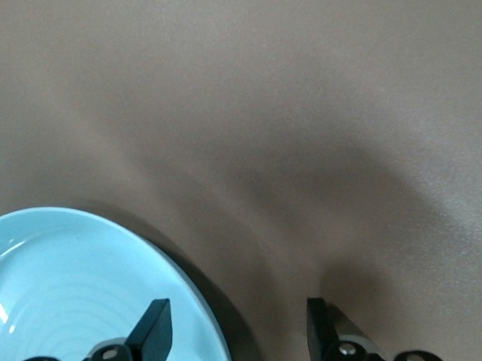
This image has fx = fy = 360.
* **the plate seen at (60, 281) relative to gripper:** 92 millimeters to the left, then 7 millimeters up, then 20 millimeters forward.
